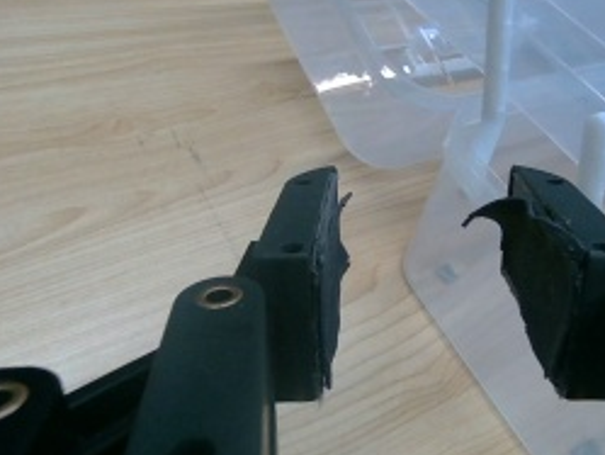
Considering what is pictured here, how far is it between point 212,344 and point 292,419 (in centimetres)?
19.3

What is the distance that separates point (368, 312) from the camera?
0.28 metres

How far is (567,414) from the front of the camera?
25.8 centimetres

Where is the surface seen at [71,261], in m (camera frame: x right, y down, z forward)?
(-0.113, 0.017, 0.285)

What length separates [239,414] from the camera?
0.06 metres

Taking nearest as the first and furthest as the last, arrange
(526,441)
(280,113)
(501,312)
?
1. (526,441)
2. (501,312)
3. (280,113)

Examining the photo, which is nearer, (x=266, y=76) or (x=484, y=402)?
(x=484, y=402)

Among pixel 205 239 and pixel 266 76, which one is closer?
pixel 205 239

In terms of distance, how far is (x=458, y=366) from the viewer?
0.885 ft

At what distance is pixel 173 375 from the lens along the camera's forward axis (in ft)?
0.20

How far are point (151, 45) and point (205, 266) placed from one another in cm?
20.1

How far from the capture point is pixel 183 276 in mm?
286

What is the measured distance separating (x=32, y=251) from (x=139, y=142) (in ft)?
0.30

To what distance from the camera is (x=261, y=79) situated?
39.9 cm

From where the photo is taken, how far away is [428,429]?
248mm

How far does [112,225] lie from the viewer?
30.1cm

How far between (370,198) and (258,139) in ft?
0.28

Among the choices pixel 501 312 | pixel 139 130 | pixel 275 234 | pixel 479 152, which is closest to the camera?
pixel 275 234

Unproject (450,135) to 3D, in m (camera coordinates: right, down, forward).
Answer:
(0.068, -0.042, 0.234)

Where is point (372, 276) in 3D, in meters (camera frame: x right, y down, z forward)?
(0.041, 0.028, 0.300)

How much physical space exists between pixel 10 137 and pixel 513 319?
1.013 ft

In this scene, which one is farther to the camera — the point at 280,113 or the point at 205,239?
the point at 280,113

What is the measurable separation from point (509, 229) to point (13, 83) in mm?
350
